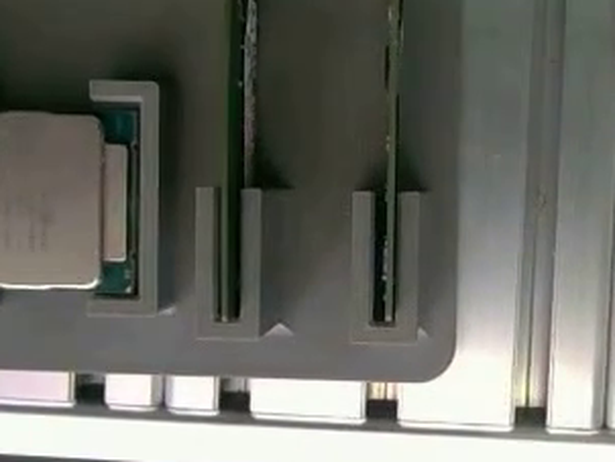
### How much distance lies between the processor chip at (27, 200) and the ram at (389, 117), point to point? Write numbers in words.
ninety-one millimetres

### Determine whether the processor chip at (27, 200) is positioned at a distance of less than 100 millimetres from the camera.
nope

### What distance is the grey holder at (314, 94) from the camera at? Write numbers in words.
two hundred five millimetres

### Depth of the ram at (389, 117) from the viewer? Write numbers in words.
one hundred eighty-four millimetres

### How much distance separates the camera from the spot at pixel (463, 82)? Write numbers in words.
two hundred two millimetres

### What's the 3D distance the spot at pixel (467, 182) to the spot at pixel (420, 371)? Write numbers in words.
fifty-one millimetres

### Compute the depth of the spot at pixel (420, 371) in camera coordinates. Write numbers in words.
two hundred seven millimetres

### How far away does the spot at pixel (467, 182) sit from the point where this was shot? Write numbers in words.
two hundred four millimetres

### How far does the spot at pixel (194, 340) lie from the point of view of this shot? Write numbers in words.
two hundred seventeen millimetres

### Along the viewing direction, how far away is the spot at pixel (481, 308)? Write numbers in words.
two hundred six millimetres

